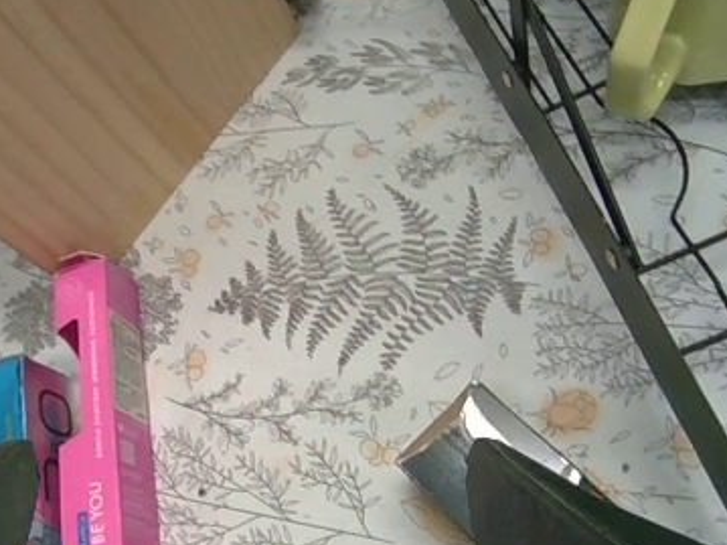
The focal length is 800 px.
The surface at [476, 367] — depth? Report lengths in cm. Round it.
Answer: That's 36 cm.
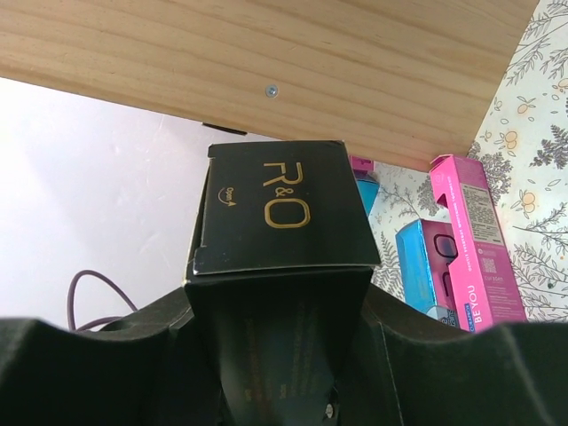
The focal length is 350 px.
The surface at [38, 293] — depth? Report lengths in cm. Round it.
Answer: That's 75 cm.
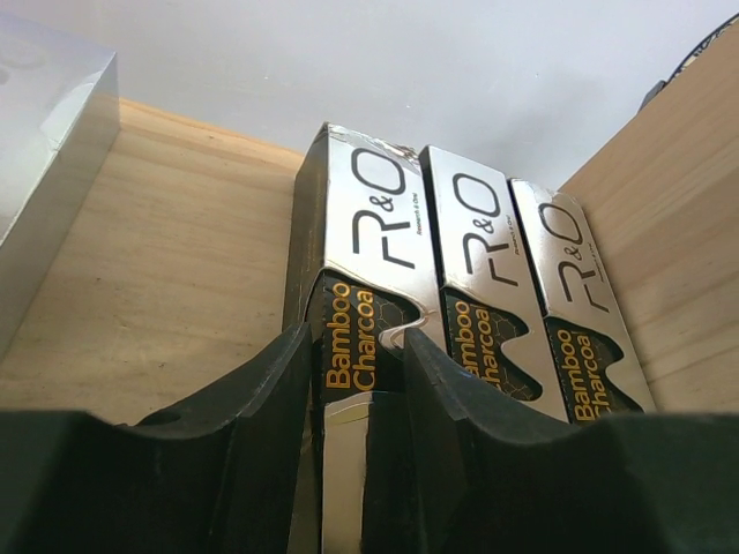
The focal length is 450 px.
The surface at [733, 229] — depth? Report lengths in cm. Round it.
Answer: That's 17 cm.
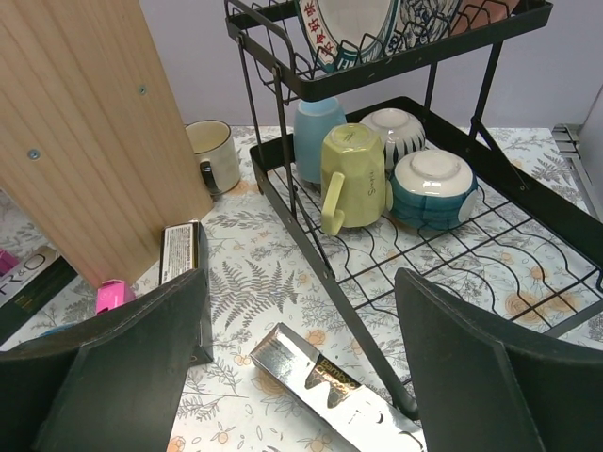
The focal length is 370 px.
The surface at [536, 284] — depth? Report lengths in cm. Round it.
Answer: That's 41 cm.
